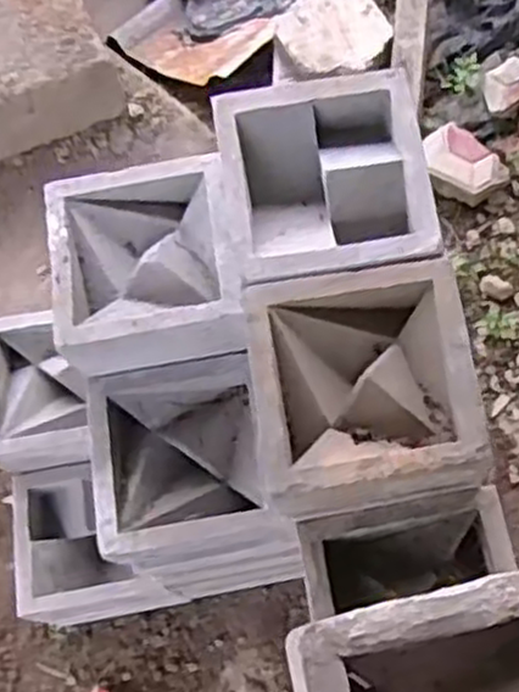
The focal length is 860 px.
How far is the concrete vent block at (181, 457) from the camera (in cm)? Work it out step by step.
Edge pixels: (197, 358), (198, 590)
Actual size: about 26.1 cm
Size in pixels = sqrt((198 - 197)^2 + (590 - 358)^2) = 232 px
Distance from the camera = focal length * actual size / size in pixels = 860 * 26.1 / 232 = 96.8 cm
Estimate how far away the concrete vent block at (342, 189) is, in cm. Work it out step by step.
Edge pixels: (226, 197), (426, 163)
Actual size: about 19.8 cm
Size in pixels = sqrt((426 - 226)^2 + (197 - 163)^2) = 203 px
Distance from the camera = focal length * actual size / size in pixels = 860 * 19.8 / 203 = 83.9 cm
